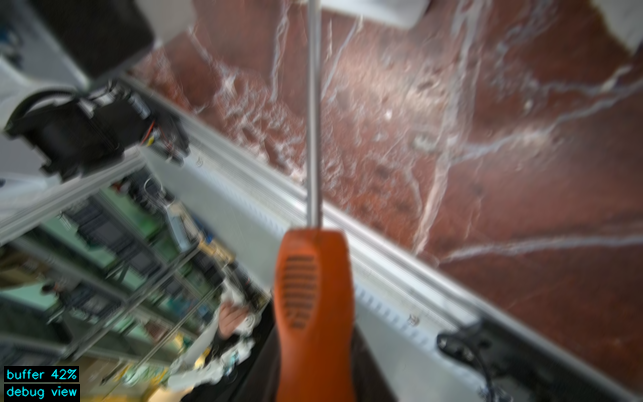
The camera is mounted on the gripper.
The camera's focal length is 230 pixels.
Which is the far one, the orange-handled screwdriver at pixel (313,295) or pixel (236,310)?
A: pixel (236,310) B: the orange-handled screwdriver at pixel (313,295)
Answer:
A
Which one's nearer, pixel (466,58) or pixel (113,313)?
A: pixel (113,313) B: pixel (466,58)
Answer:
B
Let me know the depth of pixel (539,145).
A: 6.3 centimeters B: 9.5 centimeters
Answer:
B
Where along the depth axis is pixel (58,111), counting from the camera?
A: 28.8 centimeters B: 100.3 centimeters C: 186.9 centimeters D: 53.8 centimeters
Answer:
A
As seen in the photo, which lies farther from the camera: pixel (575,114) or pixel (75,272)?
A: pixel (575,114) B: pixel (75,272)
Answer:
B
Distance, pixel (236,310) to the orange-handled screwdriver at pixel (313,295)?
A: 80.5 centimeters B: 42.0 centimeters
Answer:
A
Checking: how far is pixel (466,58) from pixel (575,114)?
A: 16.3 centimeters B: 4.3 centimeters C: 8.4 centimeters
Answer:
B
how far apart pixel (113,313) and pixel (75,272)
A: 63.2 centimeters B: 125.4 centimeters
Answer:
A
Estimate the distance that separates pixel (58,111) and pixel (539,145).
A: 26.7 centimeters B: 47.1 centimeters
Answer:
B
